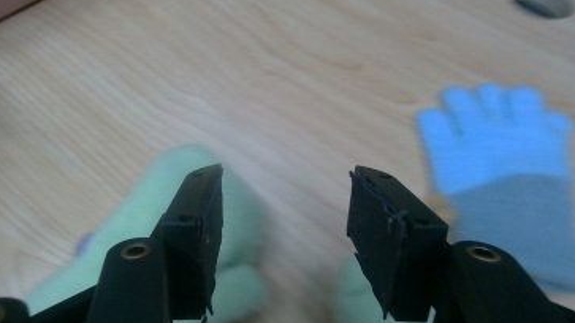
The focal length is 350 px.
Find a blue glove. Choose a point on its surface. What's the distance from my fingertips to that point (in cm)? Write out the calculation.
Where the fingertips would meet: at (280, 198), depth ≈ 11.2 cm
Blue glove: at (506, 165), depth ≈ 18.6 cm
Ahead = object depth - fingertip depth = 18.6 - 11.2 = 7.4 cm
Right of the fingertips ≈ 12.9 cm
Down from the fingertips ≈ -1.4 cm
Distance = √(ahead² + right² + down²) = √(7.4² + 12.9² + (-1.4)²) = 14.9 cm
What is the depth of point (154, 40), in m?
0.244
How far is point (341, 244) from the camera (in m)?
0.176
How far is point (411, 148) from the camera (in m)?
0.205
